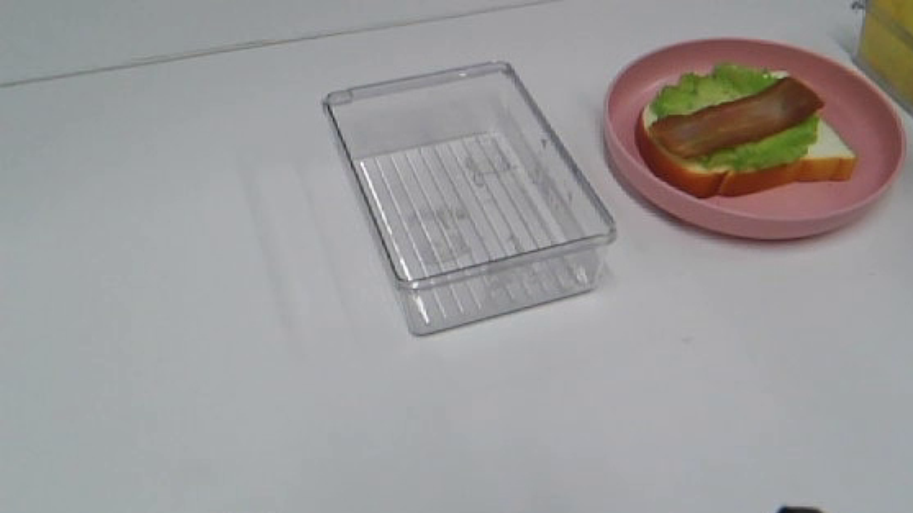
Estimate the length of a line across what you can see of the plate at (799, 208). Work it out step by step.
True size ≈ 20.7 cm
Edge pixels: (605, 139), (903, 139)
Size in the image = 903 - 605 = 298 px
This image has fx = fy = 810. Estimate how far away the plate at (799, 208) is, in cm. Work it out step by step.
Depth = focal length * true size / size in the image = 810 * 20.7 / 298 = 56.3 cm
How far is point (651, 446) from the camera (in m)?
0.432
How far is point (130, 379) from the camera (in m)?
0.448
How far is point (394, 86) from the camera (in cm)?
55.2
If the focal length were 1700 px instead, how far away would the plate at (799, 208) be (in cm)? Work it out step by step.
Depth = focal length * true size / size in the image = 1700 * 20.7 / 298 = 118.1 cm
